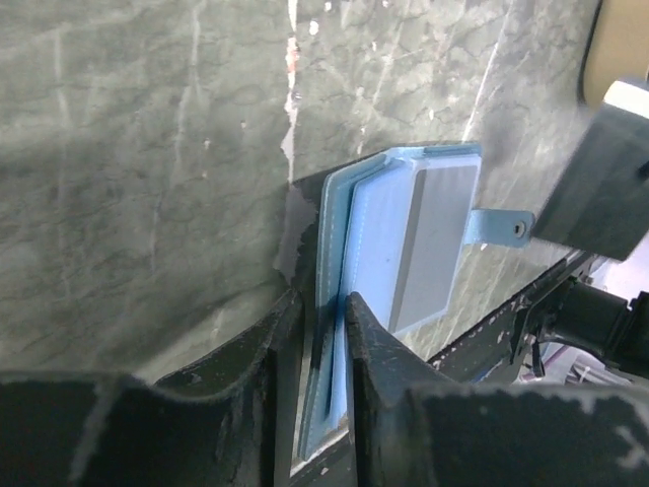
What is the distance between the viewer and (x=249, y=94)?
0.439 feet

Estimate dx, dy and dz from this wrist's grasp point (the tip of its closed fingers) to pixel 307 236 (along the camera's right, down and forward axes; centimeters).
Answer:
(-0.6, -2.1, 2.3)

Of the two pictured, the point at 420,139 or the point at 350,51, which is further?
the point at 420,139

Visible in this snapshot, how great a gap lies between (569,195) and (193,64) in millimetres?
179

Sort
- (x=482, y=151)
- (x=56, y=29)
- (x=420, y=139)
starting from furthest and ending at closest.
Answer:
(x=482, y=151) > (x=420, y=139) > (x=56, y=29)

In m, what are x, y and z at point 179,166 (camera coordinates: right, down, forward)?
(-0.041, -0.022, 0.126)

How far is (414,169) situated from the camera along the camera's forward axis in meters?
0.183

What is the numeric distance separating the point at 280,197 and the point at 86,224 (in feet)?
0.206

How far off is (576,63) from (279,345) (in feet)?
1.048

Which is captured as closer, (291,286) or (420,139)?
(291,286)

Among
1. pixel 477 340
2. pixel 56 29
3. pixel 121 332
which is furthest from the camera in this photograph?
pixel 477 340

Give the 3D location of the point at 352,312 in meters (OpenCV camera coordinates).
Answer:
(0.008, 0.019, 0.120)

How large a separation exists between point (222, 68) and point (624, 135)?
175 mm

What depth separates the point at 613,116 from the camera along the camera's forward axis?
0.186 meters

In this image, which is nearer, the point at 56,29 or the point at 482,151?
the point at 56,29

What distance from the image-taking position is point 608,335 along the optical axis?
1.349 feet

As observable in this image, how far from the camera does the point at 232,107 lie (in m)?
0.131

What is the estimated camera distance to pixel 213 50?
122 mm

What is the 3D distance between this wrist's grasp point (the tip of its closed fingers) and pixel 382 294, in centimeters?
5.2

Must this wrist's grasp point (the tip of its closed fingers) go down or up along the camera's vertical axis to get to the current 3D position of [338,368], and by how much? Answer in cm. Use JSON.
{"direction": "down", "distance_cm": 3.3}

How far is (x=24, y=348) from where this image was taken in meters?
0.114

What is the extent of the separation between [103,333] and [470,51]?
0.195 meters

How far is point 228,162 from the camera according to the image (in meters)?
0.137

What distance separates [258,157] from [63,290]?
0.222ft

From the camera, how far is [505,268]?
0.341 meters

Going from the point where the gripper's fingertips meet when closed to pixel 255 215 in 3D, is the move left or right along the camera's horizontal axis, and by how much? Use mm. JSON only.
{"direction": "left", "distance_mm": 23}

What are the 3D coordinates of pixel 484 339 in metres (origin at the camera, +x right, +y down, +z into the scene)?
(0.133, 0.080, 0.357)
